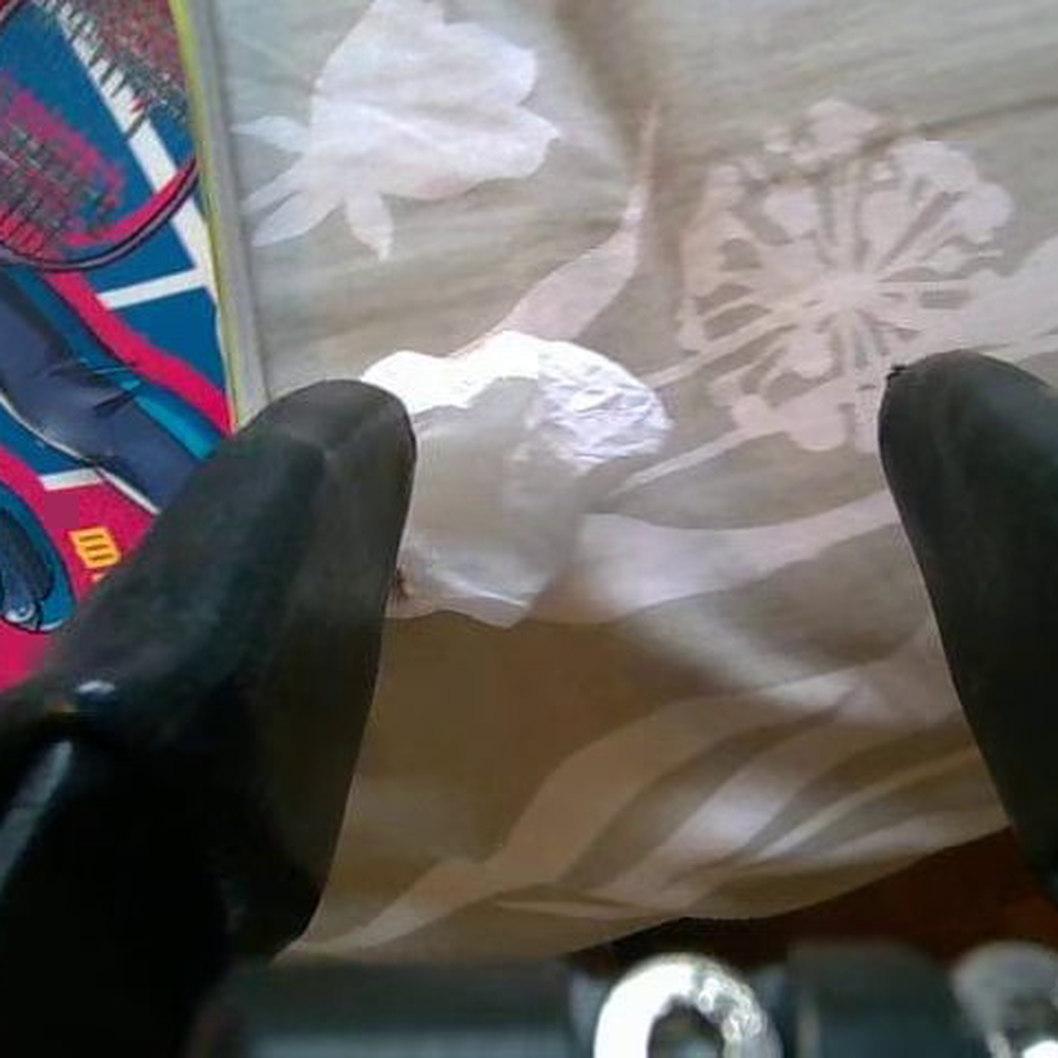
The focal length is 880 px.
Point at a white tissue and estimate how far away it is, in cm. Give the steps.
Position in the image: (534, 428)
Edges: (510, 332), (539, 593)
Size in pixels = sqrt((539 - 510)^2 + (593 - 332)^2) = 263 px
Physical size: about 3.6 cm
Distance from the camera = focal length * physical size / size in pixels = 880 * 3.6 / 263 = 12.0 cm
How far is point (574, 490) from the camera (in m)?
0.13
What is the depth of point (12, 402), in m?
0.13
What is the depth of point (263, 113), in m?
0.13
